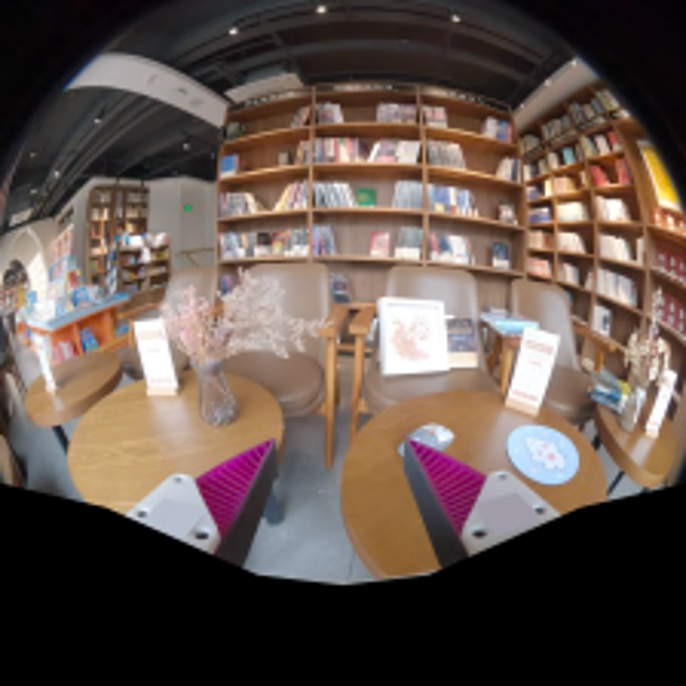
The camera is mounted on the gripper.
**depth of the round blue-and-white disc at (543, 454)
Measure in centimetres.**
Approximately 40.3 centimetres.

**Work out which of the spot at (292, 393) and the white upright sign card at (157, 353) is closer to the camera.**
The white upright sign card at (157, 353).

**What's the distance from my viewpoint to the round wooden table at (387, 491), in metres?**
Approximately 0.380 metres.

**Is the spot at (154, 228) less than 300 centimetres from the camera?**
No.

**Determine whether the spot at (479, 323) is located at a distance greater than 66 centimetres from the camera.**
Yes.

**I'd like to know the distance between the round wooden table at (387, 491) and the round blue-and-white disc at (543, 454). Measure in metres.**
Approximately 0.352 metres.

